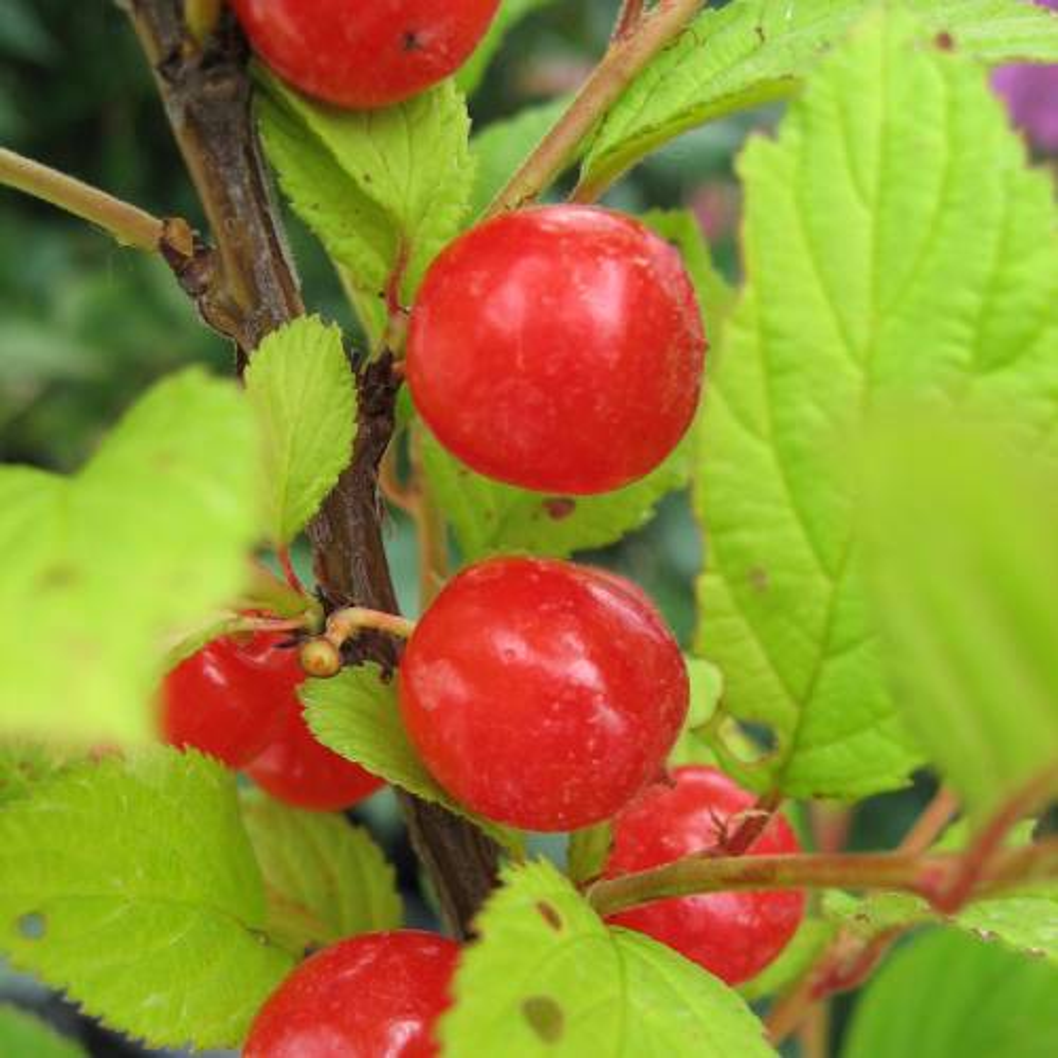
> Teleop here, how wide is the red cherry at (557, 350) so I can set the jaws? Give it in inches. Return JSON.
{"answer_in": 0.5}
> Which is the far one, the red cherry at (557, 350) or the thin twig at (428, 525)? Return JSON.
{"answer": "thin twig"}
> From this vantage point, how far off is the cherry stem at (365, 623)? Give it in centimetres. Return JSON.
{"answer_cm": 12.2}
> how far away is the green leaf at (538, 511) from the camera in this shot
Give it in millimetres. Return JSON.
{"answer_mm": 141}
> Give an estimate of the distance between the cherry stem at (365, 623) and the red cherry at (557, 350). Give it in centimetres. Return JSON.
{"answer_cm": 1.8}
